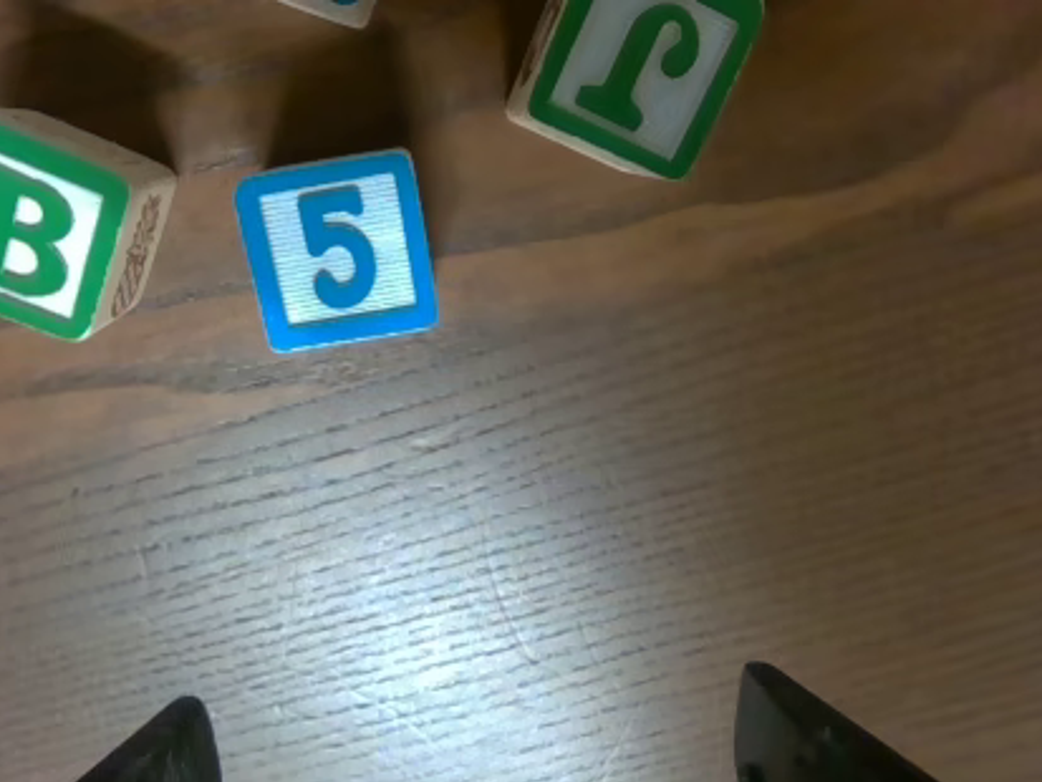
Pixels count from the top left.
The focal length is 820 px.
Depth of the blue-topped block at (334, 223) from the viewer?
5.3 inches, roughly.

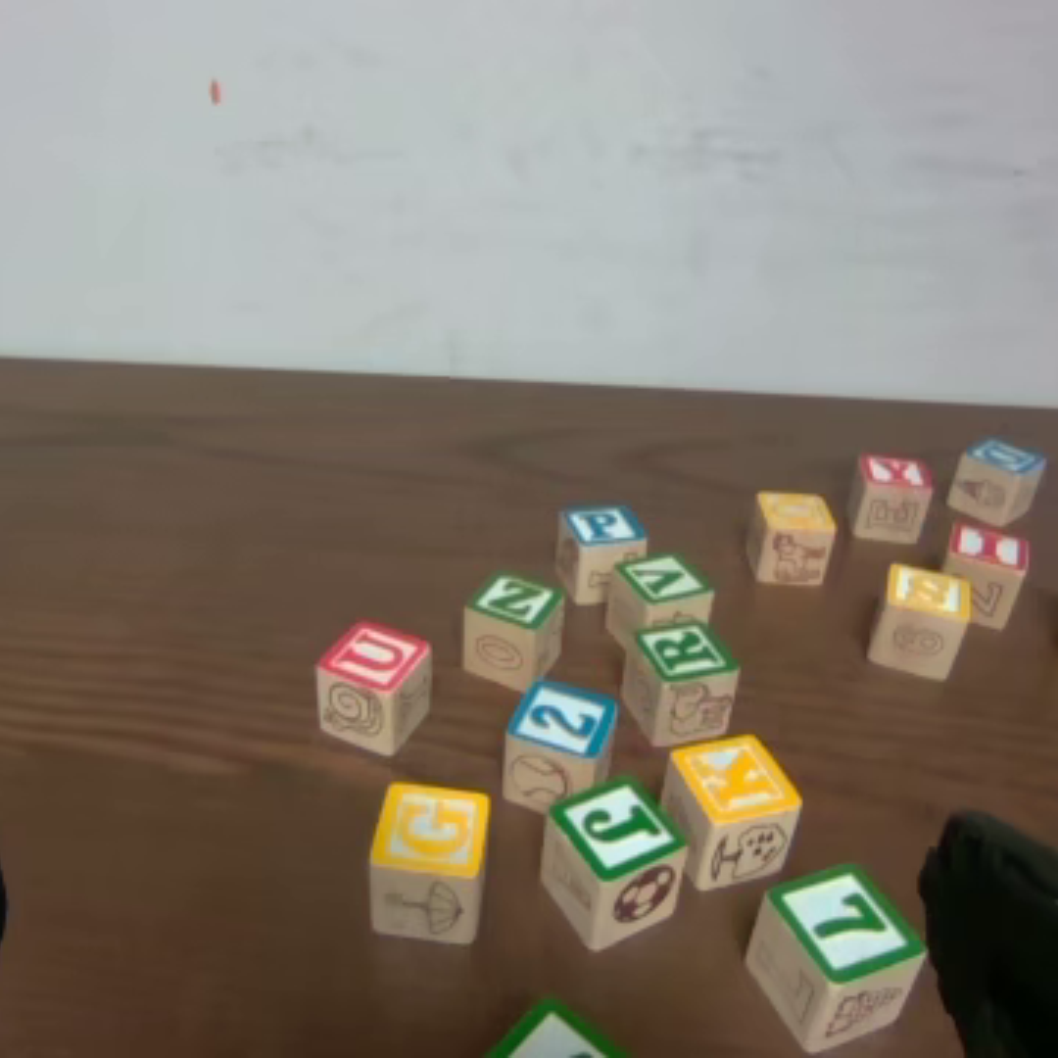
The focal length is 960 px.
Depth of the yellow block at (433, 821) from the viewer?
10.6 inches, roughly.

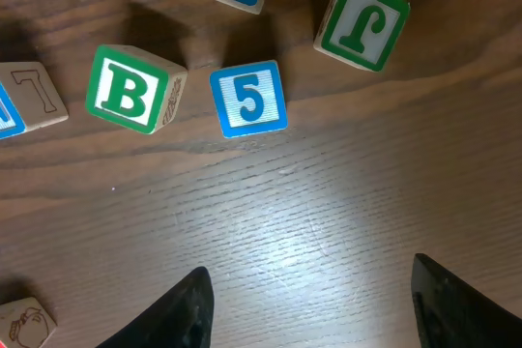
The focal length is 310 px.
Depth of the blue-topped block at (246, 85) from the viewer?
5.3 inches, roughly.

